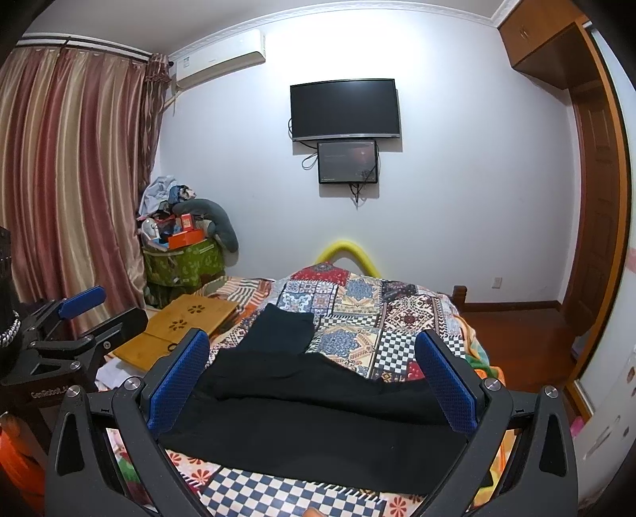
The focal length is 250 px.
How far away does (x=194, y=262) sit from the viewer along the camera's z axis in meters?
1.601

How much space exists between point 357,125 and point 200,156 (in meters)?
1.279

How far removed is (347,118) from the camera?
1.393 meters

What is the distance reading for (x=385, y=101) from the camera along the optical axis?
129.3cm

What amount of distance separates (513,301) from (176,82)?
3522mm

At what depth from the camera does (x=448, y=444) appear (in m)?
0.298

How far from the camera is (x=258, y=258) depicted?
76.13 inches

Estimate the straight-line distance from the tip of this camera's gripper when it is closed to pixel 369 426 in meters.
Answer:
0.348

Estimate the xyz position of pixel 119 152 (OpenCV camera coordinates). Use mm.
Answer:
(-1495, -874, 1344)

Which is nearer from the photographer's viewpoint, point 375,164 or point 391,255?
point 375,164

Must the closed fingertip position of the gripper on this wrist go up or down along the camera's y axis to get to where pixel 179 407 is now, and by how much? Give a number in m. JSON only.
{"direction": "down", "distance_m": 0.022}

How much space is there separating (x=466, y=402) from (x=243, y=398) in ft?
1.516

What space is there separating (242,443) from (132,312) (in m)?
0.318

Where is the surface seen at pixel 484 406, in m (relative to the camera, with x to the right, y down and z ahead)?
(0.063, 0.051, 0.060)

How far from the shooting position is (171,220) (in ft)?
5.626

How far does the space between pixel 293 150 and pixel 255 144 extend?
1.007 ft

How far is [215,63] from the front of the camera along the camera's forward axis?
136.2 cm

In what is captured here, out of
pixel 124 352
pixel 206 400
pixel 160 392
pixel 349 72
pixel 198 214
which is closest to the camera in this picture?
pixel 160 392

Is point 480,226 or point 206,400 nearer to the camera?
point 206,400

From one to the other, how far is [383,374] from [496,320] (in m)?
1.604

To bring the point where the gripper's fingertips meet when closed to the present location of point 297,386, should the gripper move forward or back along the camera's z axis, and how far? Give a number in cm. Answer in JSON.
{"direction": "forward", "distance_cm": 30.8}

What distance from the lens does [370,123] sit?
1373 mm

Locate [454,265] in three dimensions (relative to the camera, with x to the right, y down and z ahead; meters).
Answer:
(1.064, 0.011, 1.595)

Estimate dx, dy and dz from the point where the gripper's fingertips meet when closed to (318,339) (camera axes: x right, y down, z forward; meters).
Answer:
(0.025, 0.182, 0.555)

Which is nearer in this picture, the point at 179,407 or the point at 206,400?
the point at 179,407

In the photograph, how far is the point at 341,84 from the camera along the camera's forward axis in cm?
131.7

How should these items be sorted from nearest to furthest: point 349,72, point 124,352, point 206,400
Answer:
point 206,400
point 124,352
point 349,72
